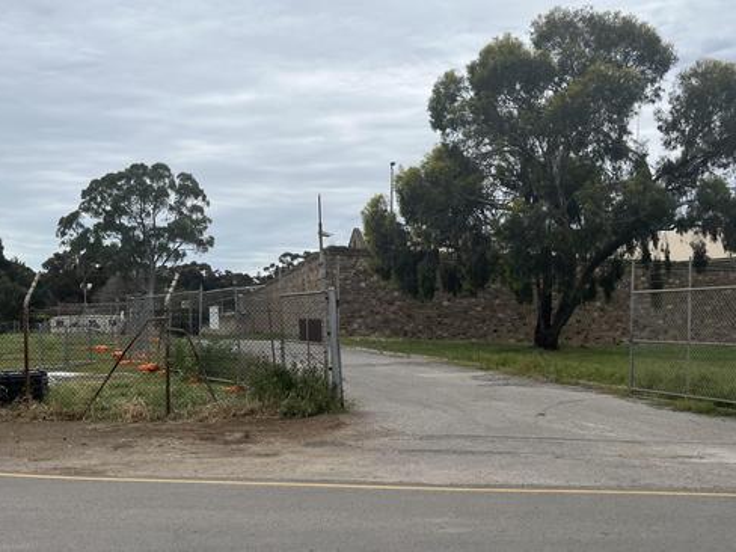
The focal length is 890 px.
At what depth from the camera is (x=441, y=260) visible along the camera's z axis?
37.7 m

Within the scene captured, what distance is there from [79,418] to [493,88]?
24948mm

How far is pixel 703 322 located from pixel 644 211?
14992mm

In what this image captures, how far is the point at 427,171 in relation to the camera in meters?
35.1

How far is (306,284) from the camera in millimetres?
47407

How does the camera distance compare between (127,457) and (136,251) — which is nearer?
(127,457)

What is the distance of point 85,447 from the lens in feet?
37.8

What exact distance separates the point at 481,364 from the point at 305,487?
16750 mm

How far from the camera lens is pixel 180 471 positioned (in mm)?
9753

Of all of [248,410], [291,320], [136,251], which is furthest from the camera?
[136,251]

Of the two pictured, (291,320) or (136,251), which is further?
(136,251)

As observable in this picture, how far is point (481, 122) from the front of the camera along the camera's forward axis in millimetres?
35110

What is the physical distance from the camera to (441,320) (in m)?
44.8

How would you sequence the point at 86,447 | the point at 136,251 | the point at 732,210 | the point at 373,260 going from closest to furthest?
1. the point at 86,447
2. the point at 732,210
3. the point at 373,260
4. the point at 136,251

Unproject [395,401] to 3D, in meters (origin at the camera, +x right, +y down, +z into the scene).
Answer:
(0.50, 2.27, 16.13)

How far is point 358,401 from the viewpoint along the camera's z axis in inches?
627

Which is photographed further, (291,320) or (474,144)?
(474,144)

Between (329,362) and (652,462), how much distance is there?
6058 millimetres

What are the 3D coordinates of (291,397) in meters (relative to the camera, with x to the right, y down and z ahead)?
(-1.19, 1.90, 14.00)

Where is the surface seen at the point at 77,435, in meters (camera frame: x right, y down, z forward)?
(-4.06, 2.22, 12.46)

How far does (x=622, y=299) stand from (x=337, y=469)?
1512 inches

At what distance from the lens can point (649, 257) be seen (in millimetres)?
34988

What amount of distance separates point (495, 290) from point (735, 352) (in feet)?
45.1
